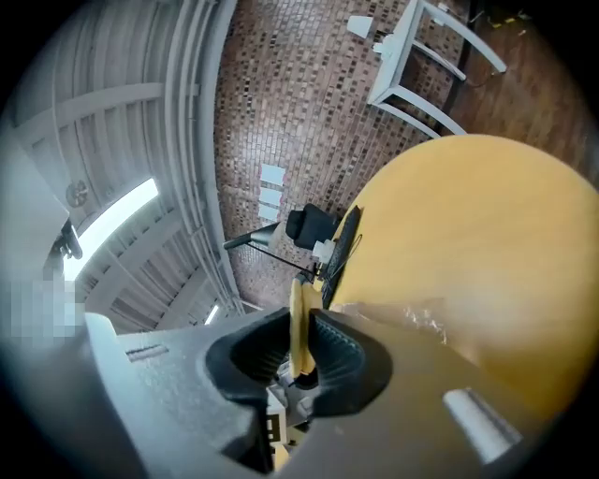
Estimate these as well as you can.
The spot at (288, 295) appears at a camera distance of 342 centimetres.
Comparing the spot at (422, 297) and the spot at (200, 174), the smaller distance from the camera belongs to the spot at (422, 297).
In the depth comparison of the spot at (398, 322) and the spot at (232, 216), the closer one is the spot at (398, 322).
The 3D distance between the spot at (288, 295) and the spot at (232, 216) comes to 233 centimetres.
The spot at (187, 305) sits 224 centimetres from the camera.
